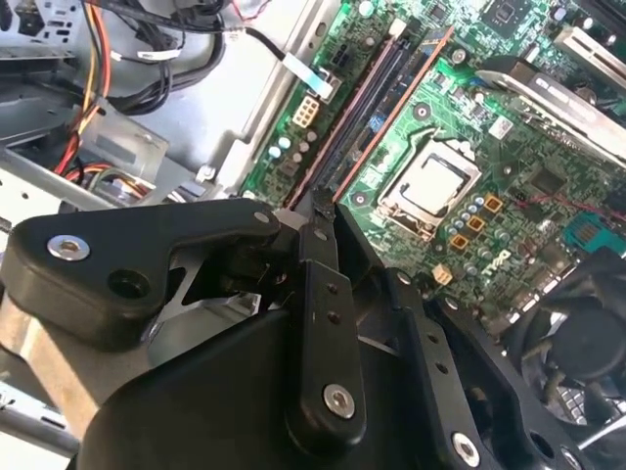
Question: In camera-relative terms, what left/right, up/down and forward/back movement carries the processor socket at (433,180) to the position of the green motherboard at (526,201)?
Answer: 70 millimetres right, 14 millimetres down, 4 millimetres forward

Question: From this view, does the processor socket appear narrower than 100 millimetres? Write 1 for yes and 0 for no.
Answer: 1

